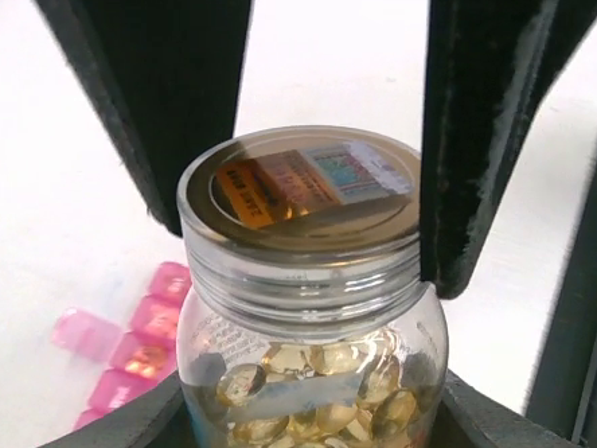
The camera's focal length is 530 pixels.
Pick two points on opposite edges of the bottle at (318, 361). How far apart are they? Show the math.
True size: about 5.2 cm
Endpoints: (178, 361), (445, 361)
Size in pixels = 445 - 178 = 267 px
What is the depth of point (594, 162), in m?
0.414
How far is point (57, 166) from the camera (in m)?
0.459
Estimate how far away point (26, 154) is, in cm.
46.9
